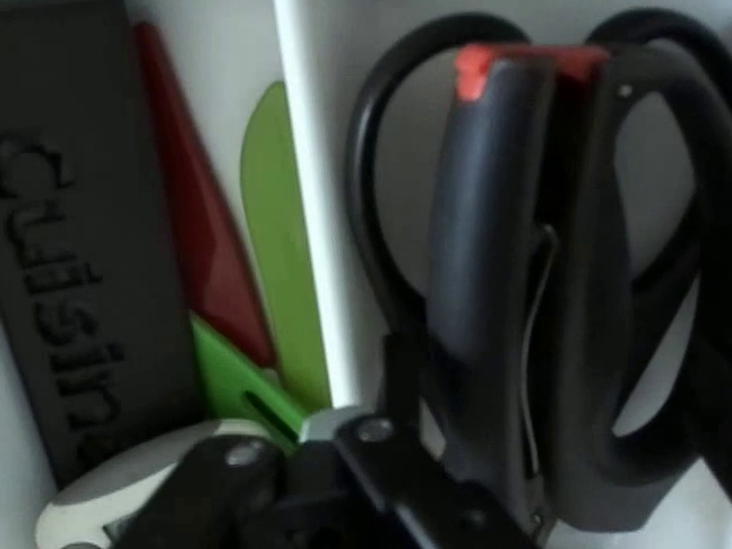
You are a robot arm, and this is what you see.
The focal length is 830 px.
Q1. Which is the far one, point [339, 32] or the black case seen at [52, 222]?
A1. the black case seen at [52, 222]

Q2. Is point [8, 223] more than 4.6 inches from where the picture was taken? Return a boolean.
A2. true

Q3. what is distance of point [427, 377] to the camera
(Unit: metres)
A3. 0.160 metres

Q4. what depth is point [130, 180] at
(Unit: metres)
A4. 0.188 metres

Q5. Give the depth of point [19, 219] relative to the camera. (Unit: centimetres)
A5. 18.8 centimetres

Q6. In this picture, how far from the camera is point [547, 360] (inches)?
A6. 6.1 inches

